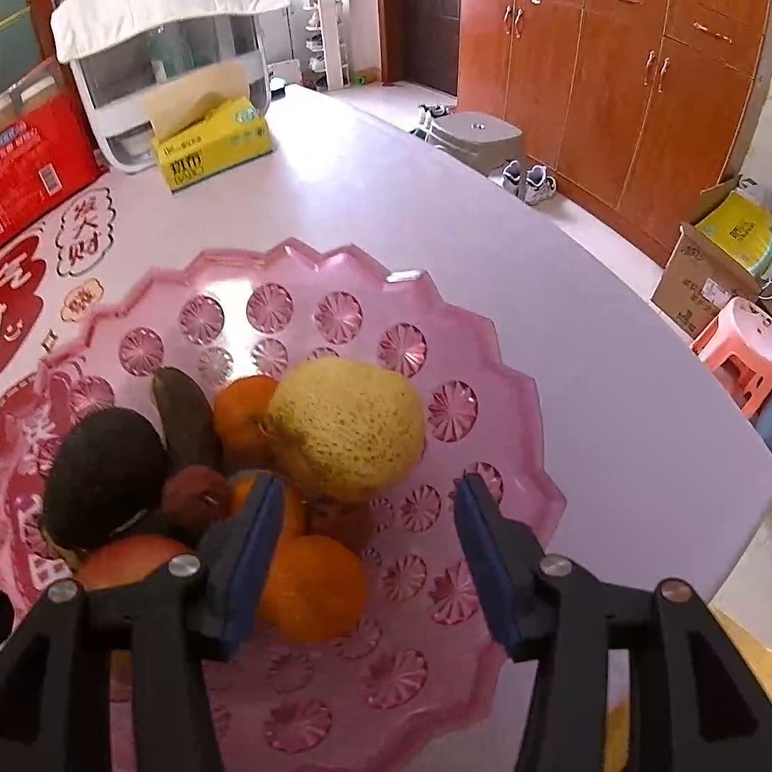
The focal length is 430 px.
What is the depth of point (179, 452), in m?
0.20
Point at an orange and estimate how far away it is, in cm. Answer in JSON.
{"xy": [315, 586], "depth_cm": 14.8}
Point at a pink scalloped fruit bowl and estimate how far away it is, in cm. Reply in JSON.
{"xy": [298, 717], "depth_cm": 12.2}
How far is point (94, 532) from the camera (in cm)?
15.4
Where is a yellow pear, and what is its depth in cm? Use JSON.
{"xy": [346, 429], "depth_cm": 15.7}
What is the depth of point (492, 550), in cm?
8.0
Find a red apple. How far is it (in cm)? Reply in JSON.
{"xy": [121, 558], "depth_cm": 13.3}
